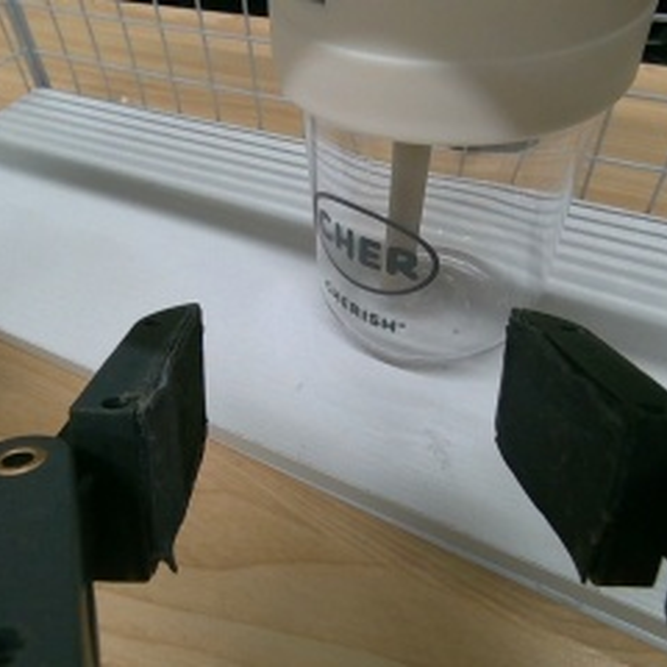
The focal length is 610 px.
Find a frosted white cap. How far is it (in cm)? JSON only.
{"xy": [476, 73], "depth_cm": 11.1}
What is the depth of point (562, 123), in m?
0.120
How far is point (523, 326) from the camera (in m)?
0.095
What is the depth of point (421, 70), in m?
0.112
